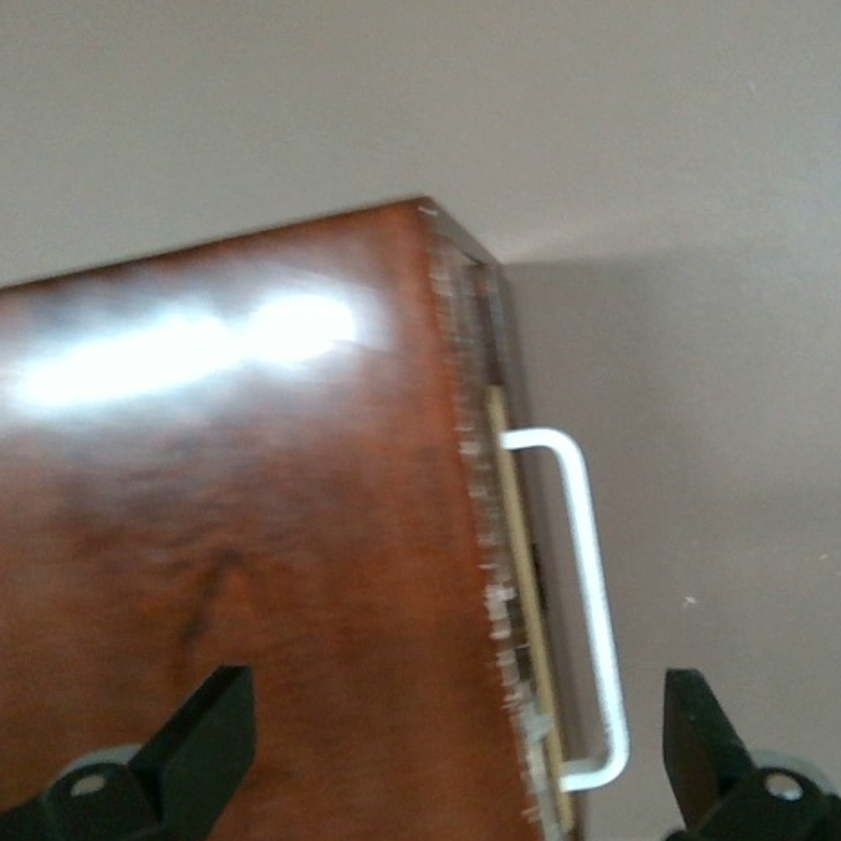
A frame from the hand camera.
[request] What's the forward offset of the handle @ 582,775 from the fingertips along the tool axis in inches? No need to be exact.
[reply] 6 inches
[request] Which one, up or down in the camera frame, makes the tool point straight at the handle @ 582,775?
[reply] Down
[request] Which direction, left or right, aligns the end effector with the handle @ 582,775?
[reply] Right
